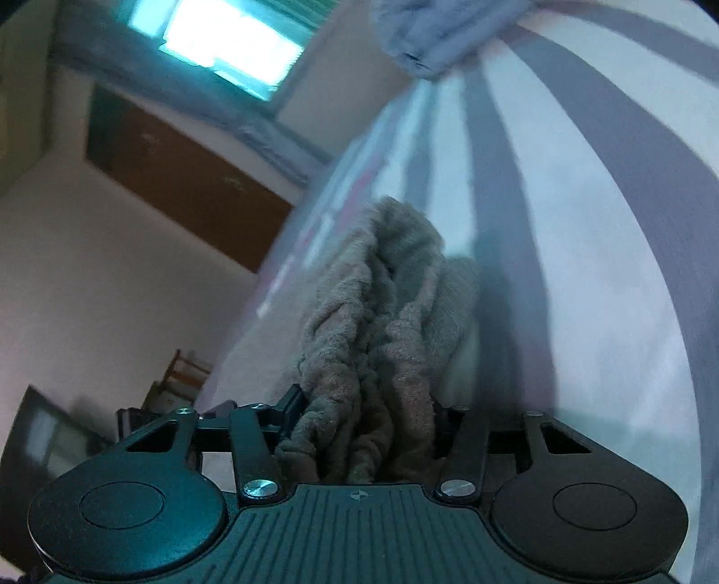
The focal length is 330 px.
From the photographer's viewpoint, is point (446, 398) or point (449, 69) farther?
point (449, 69)

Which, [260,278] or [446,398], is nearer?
[446,398]

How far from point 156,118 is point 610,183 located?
7.396ft

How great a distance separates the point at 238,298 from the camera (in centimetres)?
239.3

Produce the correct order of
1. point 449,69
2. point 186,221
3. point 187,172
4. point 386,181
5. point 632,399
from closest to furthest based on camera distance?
point 632,399
point 386,181
point 449,69
point 187,172
point 186,221

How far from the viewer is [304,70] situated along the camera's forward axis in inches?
49.74

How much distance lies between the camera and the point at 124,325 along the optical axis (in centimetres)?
179.4

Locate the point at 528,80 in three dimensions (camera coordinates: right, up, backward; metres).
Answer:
(0.162, 0.227, -0.236)

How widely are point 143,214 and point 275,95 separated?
1.485 metres

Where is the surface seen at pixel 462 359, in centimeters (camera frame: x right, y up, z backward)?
(4.4, -2.0, -14.1)

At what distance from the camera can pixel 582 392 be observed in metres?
0.095

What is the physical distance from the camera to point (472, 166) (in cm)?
24.6

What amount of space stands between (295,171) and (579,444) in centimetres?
174.7

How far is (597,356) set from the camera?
96mm

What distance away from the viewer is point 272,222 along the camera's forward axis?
6.741 ft

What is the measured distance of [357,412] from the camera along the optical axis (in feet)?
0.379

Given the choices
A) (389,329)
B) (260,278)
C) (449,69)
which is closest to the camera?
(389,329)

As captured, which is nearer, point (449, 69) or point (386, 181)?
point (386, 181)

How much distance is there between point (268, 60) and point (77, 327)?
2.533 meters

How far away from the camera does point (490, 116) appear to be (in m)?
0.268

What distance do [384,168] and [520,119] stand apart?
0.923 ft

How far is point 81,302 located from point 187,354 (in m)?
0.864

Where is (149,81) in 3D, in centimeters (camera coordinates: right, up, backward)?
(-113.1, 123.4, -117.6)
